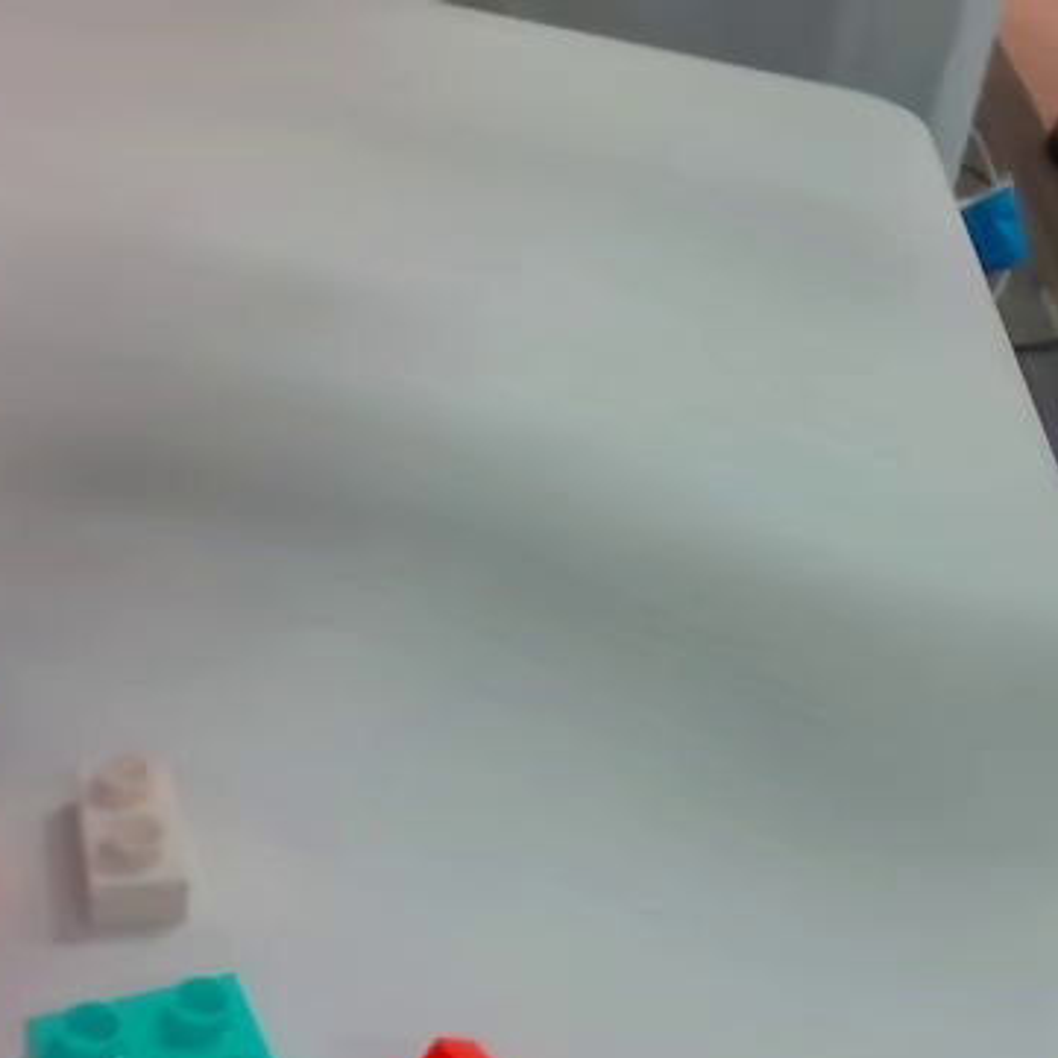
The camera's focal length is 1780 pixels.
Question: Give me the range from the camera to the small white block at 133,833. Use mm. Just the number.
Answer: 296

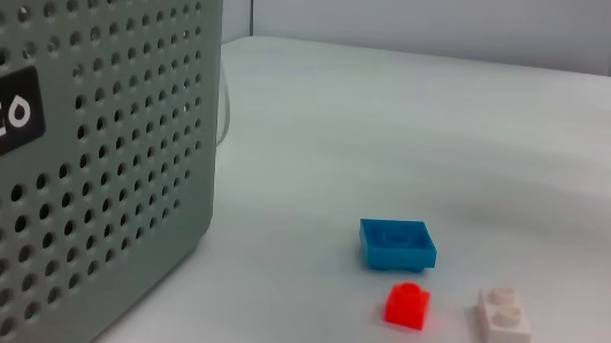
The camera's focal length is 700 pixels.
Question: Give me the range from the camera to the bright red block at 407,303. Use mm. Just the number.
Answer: 289

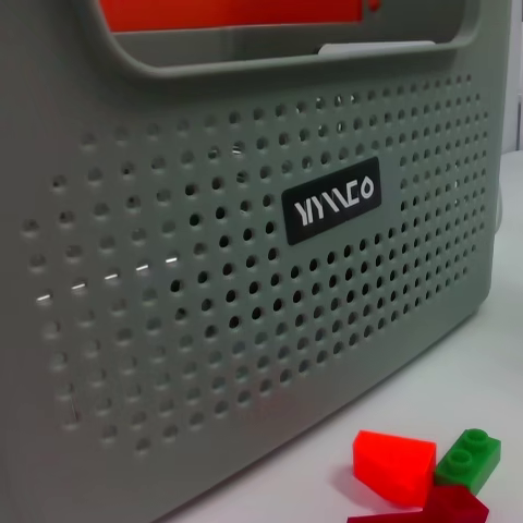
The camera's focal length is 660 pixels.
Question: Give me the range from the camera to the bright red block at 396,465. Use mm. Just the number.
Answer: 250

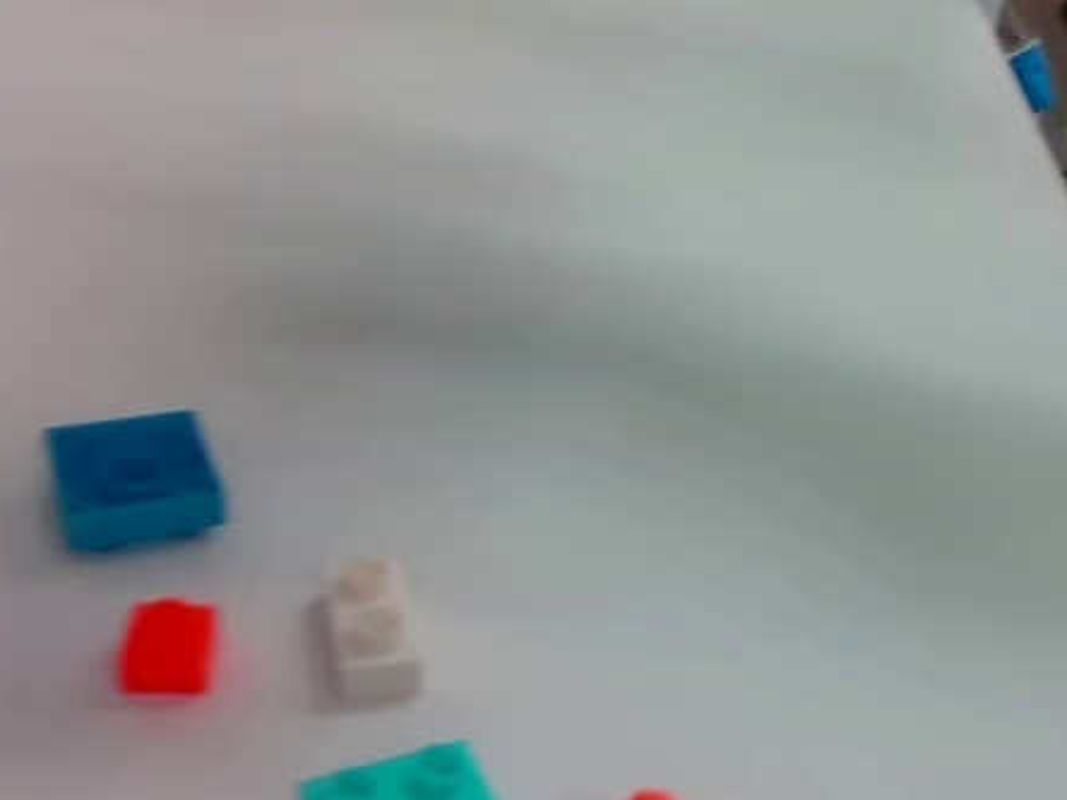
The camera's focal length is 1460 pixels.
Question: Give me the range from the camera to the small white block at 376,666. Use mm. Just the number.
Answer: 285

